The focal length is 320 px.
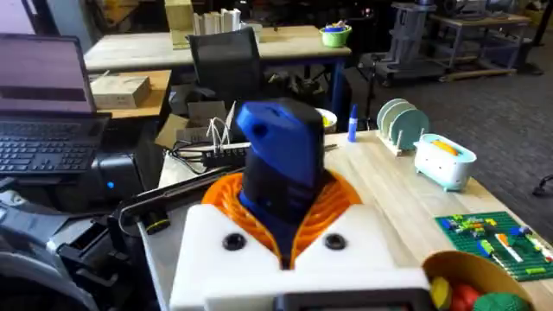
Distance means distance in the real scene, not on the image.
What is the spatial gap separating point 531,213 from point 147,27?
3.825 meters

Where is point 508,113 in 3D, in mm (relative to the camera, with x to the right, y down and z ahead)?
(2173, -357, 3006)

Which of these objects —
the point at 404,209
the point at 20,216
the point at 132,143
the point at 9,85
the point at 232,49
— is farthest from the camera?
the point at 232,49

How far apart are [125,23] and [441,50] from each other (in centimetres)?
372.3

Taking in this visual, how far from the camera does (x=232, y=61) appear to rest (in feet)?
5.955

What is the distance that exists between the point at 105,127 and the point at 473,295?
1.006 metres

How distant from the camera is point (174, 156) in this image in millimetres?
876

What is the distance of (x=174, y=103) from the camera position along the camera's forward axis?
1.724 meters

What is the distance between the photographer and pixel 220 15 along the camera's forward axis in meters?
2.144

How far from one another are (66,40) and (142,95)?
1.527ft

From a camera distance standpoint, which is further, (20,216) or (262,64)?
(262,64)

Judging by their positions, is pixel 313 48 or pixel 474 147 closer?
pixel 313 48

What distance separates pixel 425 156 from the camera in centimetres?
80.2

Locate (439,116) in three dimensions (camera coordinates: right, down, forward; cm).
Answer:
(147.1, -32.3, 292.3)

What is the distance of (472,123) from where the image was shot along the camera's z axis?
9.238 feet

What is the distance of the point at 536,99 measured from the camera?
3.309 metres

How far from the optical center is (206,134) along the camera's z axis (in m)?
0.976

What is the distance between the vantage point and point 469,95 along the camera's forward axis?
3.368 meters

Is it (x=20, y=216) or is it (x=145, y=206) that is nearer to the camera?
(x=145, y=206)

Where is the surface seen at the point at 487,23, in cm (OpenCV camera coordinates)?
(224.4, -138.0, 341.4)

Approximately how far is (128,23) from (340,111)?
2662 mm

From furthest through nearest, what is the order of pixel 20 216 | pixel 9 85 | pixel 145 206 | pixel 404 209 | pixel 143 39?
pixel 143 39, pixel 9 85, pixel 404 209, pixel 20 216, pixel 145 206

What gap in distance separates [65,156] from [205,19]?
1.592 m
